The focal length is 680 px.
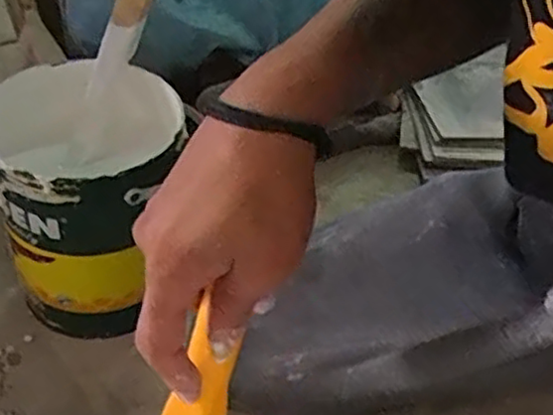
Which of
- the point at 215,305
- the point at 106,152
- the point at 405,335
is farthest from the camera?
the point at 106,152

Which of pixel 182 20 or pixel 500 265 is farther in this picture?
pixel 182 20

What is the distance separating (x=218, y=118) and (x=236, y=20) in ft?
2.10

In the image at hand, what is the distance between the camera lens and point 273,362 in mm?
473

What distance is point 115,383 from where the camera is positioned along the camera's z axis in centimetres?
61.0

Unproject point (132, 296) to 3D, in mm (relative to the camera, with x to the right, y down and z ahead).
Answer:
(-134, 83, 623)

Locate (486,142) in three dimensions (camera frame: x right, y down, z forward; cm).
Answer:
(27.0, -8.3, 87.9)

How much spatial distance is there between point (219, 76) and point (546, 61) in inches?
25.46

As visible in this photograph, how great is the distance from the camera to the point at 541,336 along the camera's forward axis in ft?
0.87

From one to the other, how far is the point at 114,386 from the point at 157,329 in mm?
348

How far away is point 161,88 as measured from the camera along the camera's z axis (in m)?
0.62

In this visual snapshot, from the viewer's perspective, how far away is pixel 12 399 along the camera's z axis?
1.931 ft

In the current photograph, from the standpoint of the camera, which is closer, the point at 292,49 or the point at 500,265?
the point at 292,49

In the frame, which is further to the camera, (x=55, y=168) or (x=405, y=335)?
(x=55, y=168)

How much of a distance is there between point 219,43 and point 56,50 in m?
0.23

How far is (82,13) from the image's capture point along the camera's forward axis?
0.86 metres

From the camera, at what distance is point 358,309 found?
470 millimetres

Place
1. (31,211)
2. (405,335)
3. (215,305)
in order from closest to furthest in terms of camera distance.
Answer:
(215,305), (405,335), (31,211)

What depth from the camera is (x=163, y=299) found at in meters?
0.29

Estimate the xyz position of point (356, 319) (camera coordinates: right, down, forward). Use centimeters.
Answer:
(5.5, 7.7, 46.7)

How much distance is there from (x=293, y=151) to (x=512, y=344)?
0.12m

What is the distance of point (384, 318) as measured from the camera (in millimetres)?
463

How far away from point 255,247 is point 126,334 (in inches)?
15.91
